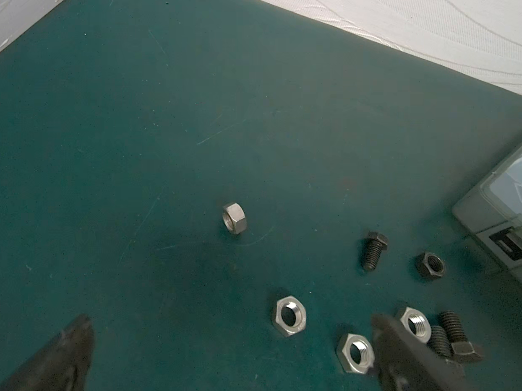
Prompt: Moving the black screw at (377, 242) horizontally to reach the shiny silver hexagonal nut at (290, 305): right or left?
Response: left

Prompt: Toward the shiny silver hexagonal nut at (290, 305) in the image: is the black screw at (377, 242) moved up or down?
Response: down

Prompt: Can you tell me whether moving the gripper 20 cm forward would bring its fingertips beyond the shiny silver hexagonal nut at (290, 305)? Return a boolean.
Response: true

